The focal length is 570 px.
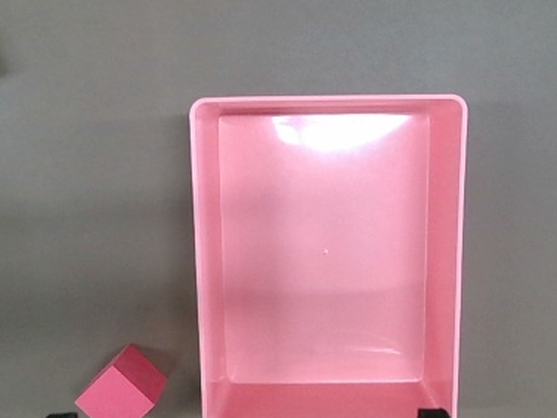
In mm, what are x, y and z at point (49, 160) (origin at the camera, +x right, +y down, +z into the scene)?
(-244, -52, 611)

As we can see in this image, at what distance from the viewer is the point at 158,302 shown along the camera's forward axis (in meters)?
0.63

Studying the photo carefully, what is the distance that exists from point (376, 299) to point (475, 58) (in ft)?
0.89

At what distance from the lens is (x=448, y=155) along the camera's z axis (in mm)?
528

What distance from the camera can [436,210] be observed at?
1.871 ft

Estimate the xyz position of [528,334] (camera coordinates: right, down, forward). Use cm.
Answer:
(27.2, 13.7, 61.6)

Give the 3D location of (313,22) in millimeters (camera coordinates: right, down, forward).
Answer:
(36, -188, 577)

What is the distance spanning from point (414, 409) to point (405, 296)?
11.6 centimetres

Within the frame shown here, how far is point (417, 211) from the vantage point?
1.961ft

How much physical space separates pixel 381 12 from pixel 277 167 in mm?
189

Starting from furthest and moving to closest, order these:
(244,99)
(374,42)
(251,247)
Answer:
(251,247), (374,42), (244,99)

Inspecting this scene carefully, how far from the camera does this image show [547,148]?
0.58m

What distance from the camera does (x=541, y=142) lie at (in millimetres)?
584

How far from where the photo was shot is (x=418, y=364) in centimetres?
62.4

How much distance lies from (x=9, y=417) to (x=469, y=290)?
0.54 meters

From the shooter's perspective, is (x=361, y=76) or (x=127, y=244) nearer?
(x=361, y=76)

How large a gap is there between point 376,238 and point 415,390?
17.1 cm

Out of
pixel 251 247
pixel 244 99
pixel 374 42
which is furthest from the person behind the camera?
pixel 251 247

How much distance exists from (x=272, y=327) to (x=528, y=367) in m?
0.28

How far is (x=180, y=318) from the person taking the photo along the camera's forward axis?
63.2 centimetres

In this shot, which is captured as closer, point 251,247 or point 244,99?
point 244,99

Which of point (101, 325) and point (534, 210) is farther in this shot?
point (101, 325)

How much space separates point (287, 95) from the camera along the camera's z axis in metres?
0.59
